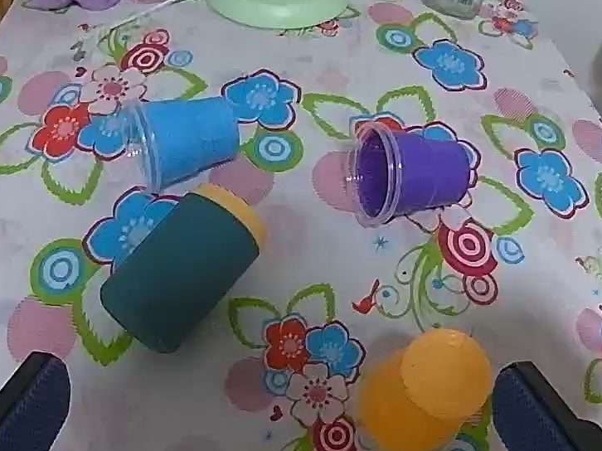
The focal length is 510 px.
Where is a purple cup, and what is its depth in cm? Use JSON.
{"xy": [410, 170], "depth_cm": 36.8}
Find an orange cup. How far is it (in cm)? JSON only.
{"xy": [427, 392], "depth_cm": 25.4}
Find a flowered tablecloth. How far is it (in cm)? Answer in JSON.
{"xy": [539, 98], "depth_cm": 52.7}
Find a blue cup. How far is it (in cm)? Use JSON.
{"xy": [182, 149], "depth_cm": 38.9}
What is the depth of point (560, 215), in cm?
42.9
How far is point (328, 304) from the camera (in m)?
0.37
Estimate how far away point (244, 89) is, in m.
0.50
